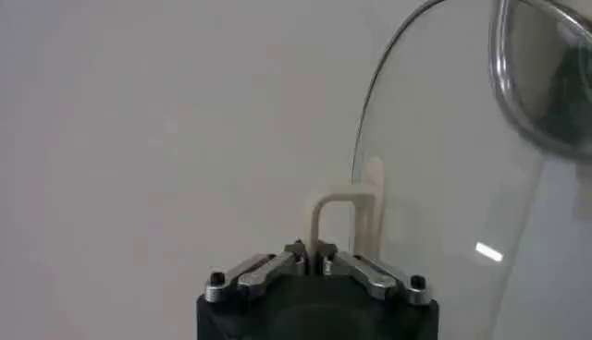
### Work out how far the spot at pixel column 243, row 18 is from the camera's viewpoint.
~0.458 metres

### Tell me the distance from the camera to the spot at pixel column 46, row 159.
~0.547 metres

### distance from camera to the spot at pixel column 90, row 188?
~0.554 metres

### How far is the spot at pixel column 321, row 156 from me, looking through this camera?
~0.508 metres

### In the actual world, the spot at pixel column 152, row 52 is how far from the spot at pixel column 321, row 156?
~0.320 metres

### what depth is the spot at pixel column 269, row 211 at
~0.543 metres

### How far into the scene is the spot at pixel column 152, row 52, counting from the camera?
~0.486 metres

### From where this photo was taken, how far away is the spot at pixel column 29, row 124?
~0.533 metres

